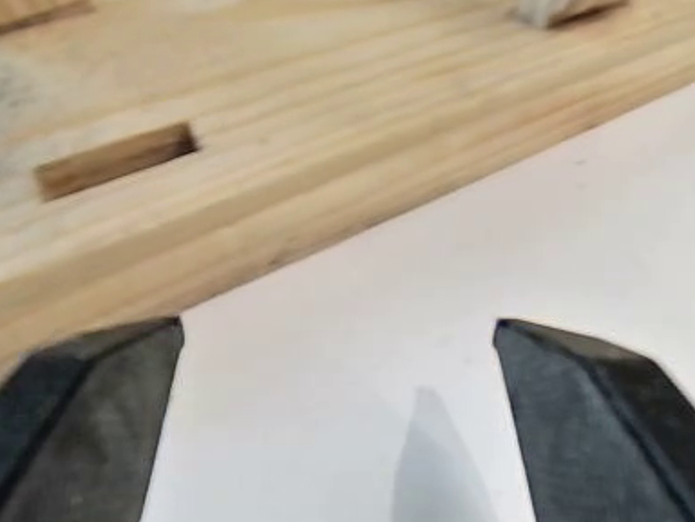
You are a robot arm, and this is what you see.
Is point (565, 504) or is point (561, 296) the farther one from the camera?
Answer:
Point (561, 296).
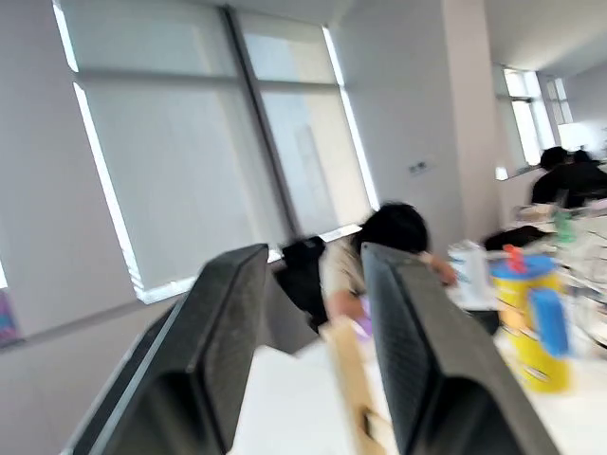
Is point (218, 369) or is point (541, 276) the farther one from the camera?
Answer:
Point (541, 276).
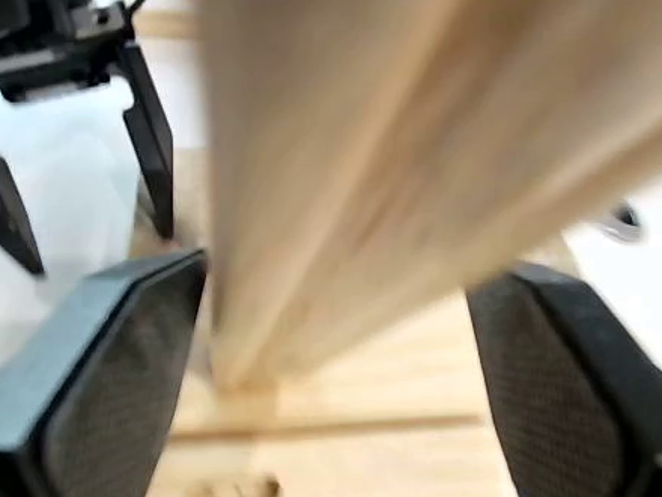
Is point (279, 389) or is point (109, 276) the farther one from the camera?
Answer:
Point (279, 389).
